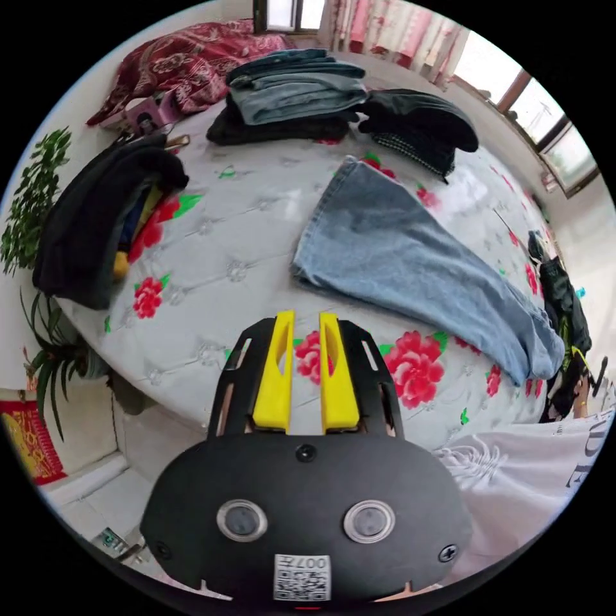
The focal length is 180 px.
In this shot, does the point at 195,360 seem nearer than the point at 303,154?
Yes

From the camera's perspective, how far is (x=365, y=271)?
0.513 meters

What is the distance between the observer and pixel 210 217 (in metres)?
0.518

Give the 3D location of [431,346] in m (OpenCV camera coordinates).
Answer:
(0.402, 0.109, 0.513)

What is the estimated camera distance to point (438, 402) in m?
0.487

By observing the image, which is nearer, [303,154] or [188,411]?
[188,411]

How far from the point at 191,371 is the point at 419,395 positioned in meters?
0.711

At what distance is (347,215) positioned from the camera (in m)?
0.519

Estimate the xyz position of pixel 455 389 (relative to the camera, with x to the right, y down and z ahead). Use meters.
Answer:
(0.538, 0.279, 0.499)

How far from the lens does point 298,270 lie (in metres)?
0.481

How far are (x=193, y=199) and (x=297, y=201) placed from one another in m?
0.414

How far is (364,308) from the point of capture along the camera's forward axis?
0.512 meters

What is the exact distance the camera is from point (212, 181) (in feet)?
1.781

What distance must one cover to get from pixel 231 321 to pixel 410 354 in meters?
0.550

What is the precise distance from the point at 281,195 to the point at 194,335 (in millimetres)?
545

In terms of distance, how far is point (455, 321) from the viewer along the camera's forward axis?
50.6 cm

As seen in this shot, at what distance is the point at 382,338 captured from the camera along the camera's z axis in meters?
0.503

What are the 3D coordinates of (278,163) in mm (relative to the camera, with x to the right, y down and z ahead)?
(-133, -617, 579)

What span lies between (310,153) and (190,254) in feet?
2.160

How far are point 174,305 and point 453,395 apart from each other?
3.315 feet
